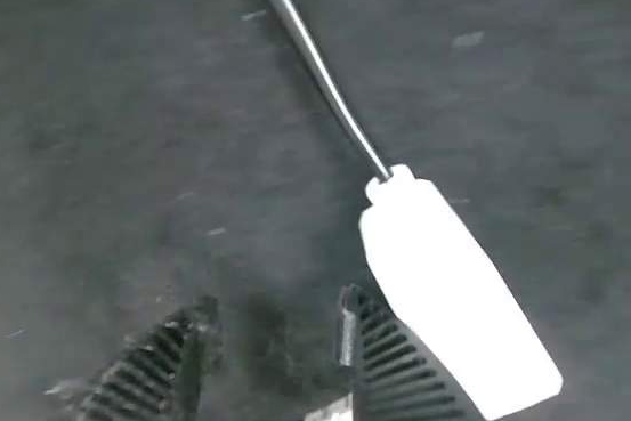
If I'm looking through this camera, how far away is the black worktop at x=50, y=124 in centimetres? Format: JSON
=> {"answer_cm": 12.9}
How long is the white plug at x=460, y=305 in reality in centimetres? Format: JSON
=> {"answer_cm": 6.3}
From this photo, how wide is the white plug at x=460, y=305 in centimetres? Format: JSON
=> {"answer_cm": 2.3}
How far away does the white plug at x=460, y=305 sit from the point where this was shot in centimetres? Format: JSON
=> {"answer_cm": 11.4}
